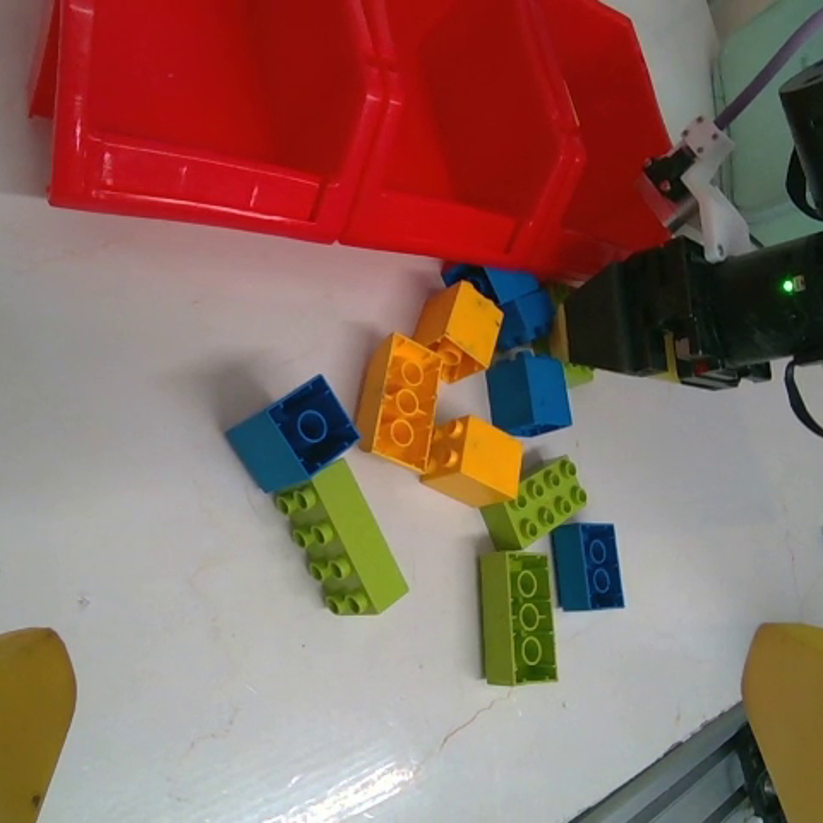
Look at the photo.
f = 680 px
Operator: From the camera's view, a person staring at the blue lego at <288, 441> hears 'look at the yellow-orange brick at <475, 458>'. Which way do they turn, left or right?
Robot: Right.
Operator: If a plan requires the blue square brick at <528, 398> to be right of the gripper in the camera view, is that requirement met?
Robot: Yes.
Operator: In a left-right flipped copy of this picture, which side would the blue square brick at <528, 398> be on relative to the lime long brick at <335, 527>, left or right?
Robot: Left.
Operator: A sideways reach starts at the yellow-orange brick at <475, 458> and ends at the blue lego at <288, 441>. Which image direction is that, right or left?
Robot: Left.
